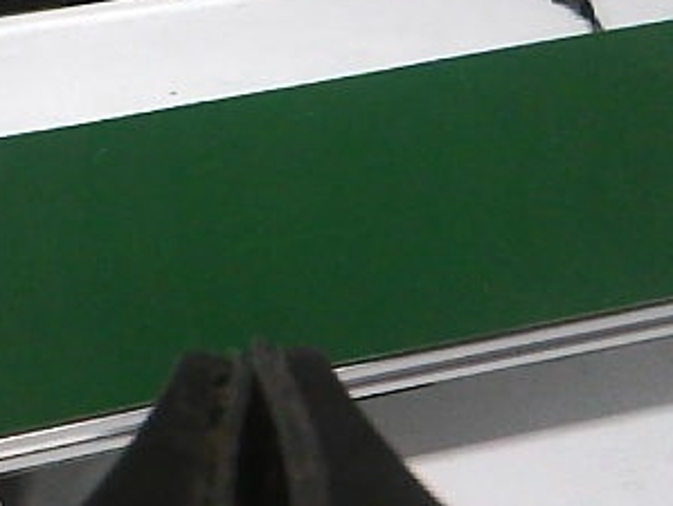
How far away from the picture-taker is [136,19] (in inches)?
24.56

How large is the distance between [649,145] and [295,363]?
37.7 cm

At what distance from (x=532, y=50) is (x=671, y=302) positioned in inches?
5.59

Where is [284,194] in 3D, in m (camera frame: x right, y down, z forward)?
(-0.021, -0.024, 0.444)

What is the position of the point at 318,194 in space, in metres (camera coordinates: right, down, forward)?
(-0.007, -0.024, 0.444)

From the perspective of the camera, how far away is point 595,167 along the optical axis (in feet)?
1.492

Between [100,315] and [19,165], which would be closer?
[100,315]

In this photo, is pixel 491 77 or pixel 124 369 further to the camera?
pixel 491 77

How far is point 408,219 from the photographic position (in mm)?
435

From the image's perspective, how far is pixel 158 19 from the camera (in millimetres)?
624

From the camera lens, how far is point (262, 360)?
114 mm

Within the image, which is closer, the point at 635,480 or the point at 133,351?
the point at 133,351

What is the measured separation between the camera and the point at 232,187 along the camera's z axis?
44.6 centimetres

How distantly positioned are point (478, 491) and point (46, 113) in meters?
0.295

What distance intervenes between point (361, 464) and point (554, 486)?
365 millimetres

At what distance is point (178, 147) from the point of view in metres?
0.460

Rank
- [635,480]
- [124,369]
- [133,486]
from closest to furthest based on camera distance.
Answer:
[133,486]
[124,369]
[635,480]

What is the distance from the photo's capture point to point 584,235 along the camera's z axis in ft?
1.414

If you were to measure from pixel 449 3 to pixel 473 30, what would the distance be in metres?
0.028

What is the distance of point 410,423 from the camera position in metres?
0.458

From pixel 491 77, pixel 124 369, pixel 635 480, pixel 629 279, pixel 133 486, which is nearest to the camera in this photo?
pixel 133 486

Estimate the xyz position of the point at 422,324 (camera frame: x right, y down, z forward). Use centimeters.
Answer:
(3.0, 2.6, 40.4)

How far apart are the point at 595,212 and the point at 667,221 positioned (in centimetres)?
2.6
